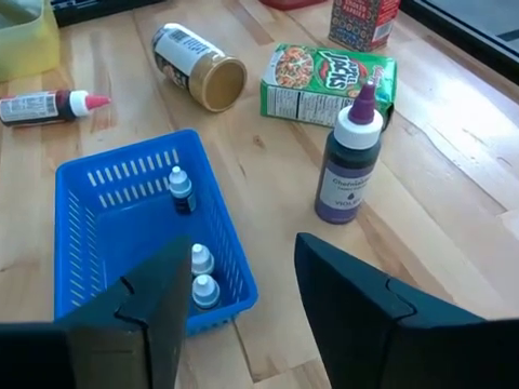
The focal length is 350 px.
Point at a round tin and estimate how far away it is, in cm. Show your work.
Pixel: (197, 66)
Endpoints: (183, 87), (210, 42)
Size in pixels = sqrt((210 - 183)^2 + (87 - 42)^2) = 52 px
Physical size: about 5.3 cm
Depth = focal length * physical size / size in pixels = 350 * 5.3 / 52 = 35.7 cm
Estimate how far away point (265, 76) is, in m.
0.345
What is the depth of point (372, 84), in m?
0.198
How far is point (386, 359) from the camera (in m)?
0.061
